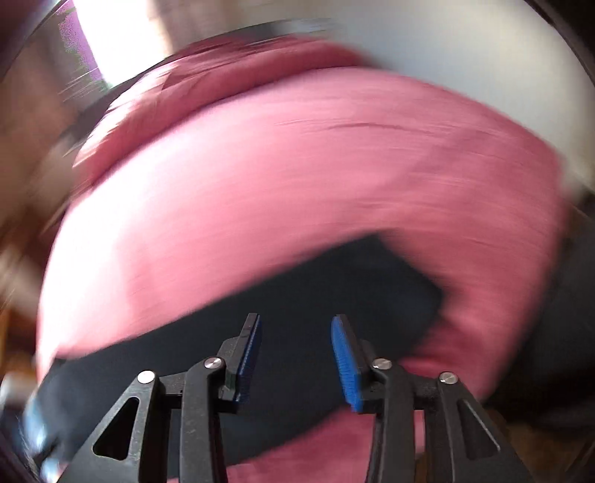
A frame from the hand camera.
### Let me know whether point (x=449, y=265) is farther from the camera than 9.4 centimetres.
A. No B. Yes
B

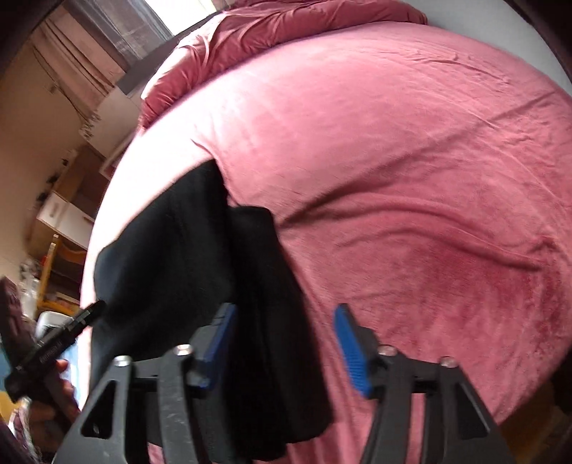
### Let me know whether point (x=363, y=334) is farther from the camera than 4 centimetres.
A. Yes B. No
A

